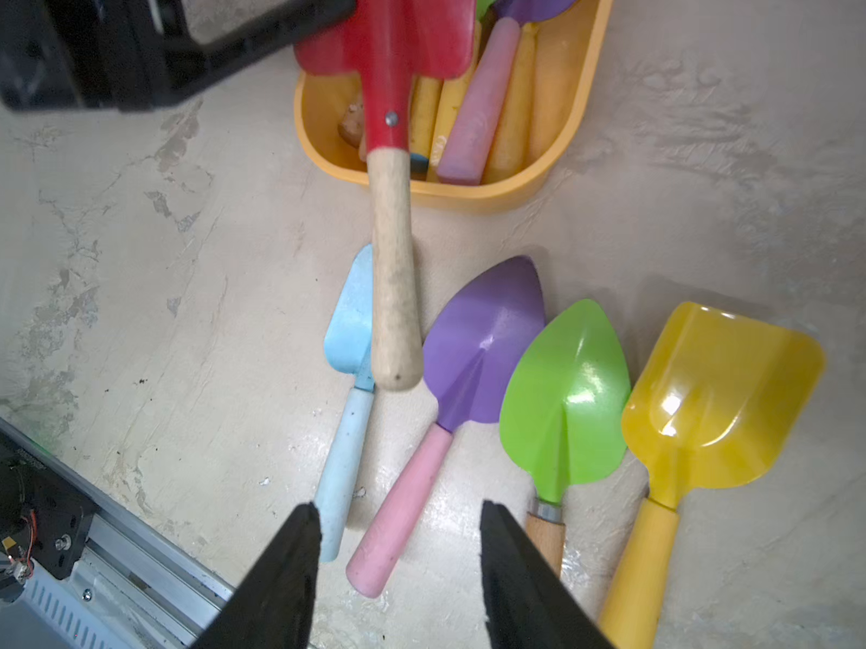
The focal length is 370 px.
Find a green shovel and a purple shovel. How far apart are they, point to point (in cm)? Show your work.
Green shovel: pixel (568, 390), depth ≈ 22.5 cm
Purple shovel: pixel (488, 325), depth ≈ 24.0 cm
Offset across the image ≈ 5.9 cm
Depth offset = 24.0 − 22.5 = 1.5 cm
Straight-line distance = √(offset across the image² + depth offset²) = √(5.9² + 1.5²) = 6.1 cm
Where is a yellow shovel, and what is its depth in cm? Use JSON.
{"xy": [727, 381], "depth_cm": 19.2}
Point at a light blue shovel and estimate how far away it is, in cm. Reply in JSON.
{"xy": [347, 338], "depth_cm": 27.0}
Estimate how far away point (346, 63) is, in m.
0.143
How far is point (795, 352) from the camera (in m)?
0.182
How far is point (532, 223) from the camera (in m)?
0.244
